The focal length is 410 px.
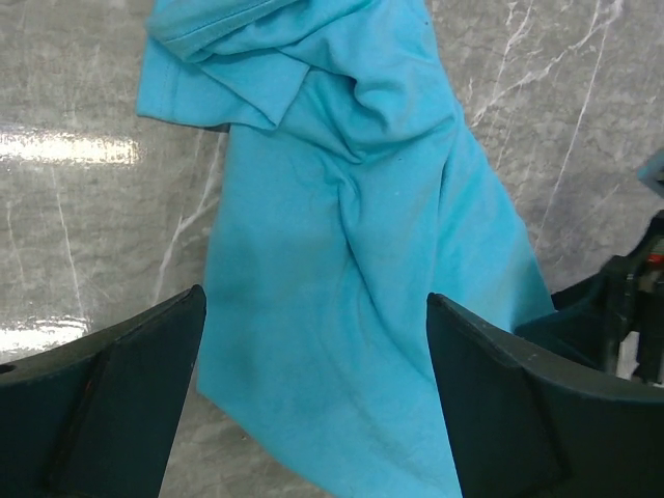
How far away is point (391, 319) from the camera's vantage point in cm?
28.0

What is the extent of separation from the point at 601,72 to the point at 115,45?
40.9 cm

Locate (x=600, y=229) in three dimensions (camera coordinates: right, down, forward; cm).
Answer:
(26.7, -2.2, 39.8)

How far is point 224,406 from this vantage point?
0.814ft

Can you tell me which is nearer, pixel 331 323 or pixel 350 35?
pixel 350 35

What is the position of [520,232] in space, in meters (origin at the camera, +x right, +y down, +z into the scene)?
(0.155, -0.015, 0.330)

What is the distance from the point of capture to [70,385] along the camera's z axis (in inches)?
2.91

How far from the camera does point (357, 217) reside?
0.866 feet

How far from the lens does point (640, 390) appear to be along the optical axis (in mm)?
64

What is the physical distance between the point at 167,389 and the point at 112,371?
3.2 cm

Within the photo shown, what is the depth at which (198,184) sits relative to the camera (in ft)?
0.780

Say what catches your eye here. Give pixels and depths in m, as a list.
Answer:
- cloth (342, 259): 0.271 m

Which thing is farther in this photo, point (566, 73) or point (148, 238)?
point (566, 73)

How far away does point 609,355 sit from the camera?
26.4 centimetres

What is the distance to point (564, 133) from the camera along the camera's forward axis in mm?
364

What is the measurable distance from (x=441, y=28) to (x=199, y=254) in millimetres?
238

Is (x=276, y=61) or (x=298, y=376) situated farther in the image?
(x=298, y=376)

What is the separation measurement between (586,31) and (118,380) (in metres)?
0.455
